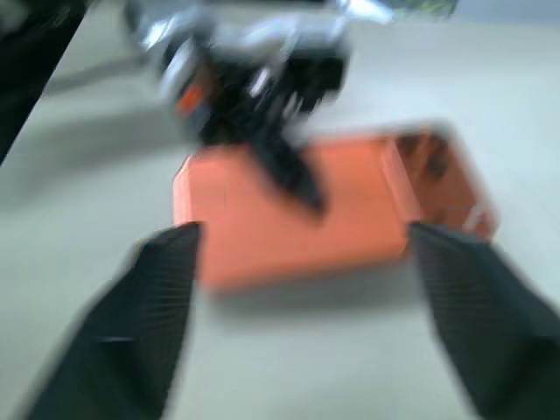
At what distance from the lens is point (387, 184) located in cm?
19.0

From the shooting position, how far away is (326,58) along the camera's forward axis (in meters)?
0.221

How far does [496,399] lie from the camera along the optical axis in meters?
0.064

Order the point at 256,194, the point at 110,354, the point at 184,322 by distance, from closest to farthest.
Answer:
the point at 110,354, the point at 184,322, the point at 256,194

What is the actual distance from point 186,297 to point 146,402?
28 mm

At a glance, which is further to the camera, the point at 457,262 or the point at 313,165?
the point at 313,165

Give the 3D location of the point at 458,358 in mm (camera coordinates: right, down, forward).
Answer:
(40, 32, 74)

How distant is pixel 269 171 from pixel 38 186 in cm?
17.1

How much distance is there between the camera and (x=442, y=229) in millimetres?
87

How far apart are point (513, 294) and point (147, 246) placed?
0.075m

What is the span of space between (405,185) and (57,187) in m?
0.232

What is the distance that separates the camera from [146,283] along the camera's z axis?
6.8cm

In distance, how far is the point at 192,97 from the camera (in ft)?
0.677

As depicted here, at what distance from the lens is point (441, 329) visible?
8.0 centimetres

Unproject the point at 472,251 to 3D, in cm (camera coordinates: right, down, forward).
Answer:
(4.3, 0.9, 7.4)

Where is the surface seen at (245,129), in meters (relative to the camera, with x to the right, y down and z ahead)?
(-0.017, -0.046, 0.195)

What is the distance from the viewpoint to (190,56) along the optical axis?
196mm

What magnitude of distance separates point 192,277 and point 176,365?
24 mm

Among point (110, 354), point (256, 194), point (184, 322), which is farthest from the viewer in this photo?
point (256, 194)

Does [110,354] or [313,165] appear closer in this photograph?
[110,354]

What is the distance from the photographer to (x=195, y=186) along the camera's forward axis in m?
0.184

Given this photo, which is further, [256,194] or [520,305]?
[256,194]

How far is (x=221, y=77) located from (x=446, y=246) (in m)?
0.168
